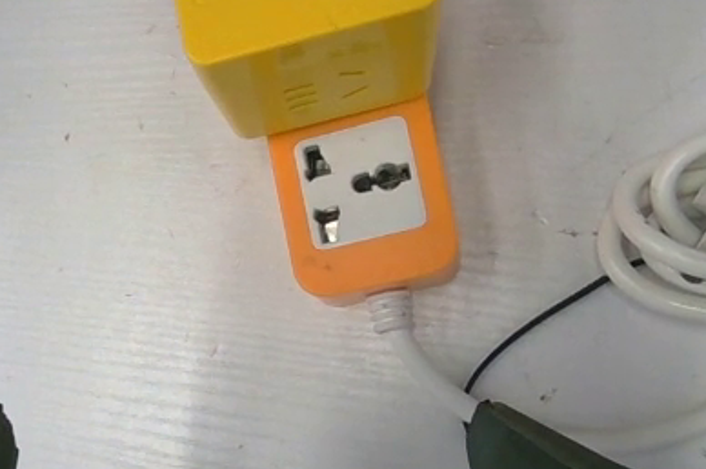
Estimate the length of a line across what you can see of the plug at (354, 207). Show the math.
Real span ≈ 4.7 cm
Edge pixels: (284, 223), (445, 187)
Span in pixels = √((445 - 284)² + (223 - 187)²) = 165 px
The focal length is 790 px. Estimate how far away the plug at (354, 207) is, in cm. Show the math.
Distance = focal length · real span / span in pixels = 790 · 4.7 / 165 = 22.5 cm
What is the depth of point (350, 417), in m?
0.255
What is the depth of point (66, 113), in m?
0.287
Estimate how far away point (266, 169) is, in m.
0.266
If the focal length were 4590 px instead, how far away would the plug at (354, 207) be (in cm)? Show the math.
Distance = focal length · real span / span in pixels = 4590 · 4.7 / 165 = 130.7 cm
